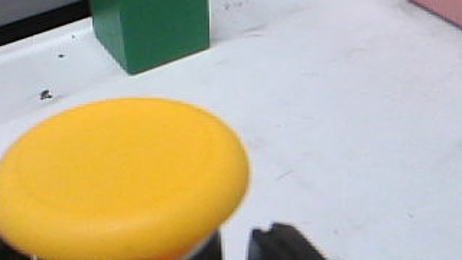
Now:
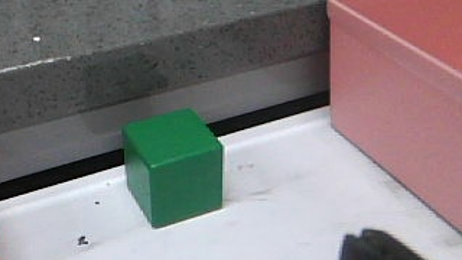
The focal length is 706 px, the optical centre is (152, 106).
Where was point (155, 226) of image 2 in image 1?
[131, 72]
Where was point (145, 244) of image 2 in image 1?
[120, 92]
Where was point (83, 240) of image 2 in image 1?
[45, 94]
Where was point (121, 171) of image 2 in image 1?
[88, 22]
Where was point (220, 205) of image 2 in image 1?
[207, 45]
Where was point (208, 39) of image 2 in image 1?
out of view
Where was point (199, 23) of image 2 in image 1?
out of view
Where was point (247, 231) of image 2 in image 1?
[241, 69]
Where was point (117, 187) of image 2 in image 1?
[84, 38]
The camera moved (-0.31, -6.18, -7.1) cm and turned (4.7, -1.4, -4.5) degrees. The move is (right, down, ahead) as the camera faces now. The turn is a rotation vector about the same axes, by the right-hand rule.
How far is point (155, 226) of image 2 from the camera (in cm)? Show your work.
Match in image 1: (131, 72)
Lens distortion: small
Corrected for the turn = (131, 72) rotated by (-4.7, 1.4, 4.5) degrees = (149, 129)
Shift in y = 129 - 226 = -97 px
Pixels from centre = 129 - 106 = 23 px
Depth = (focal length * move down - pixels from centre * move ahead) / shift = (706 * (-6.18) - 23 * (-7.1)) / (-97) = (-4363.08 - (-163.3)) / (-97) = -4199.78 / (-97) = 43.3 cm
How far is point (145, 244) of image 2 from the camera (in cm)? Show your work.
Match in image 1: (120, 92)
Lens distortion: small
Corrected for the turn = (120, 92) rotated by (-4.7, 1.4, 4.5) degrees = (136, 148)
Shift in y = 148 - 244 = -96 px
Pixels from centre = 148 - 106 = 42 px
Depth = (focal length * move down - pixels from centre * move ahead) / shift = (706 * (-6.18) - 42 * (-7.1)) / (-96) = (-4363.08 - (-298.2)) / (-96) = -4064.88 / (-96) = 42.3 cm
